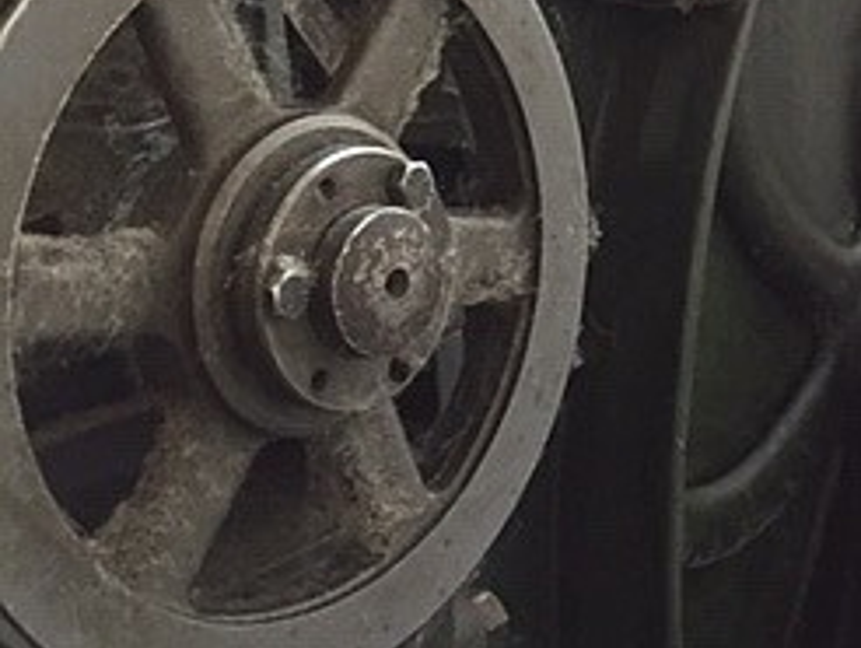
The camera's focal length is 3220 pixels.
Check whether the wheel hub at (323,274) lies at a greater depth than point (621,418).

nope

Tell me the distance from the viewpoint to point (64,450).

1.51m

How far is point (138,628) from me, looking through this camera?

1.36m

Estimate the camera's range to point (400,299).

1.43m

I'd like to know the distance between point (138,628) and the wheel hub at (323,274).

0.17m

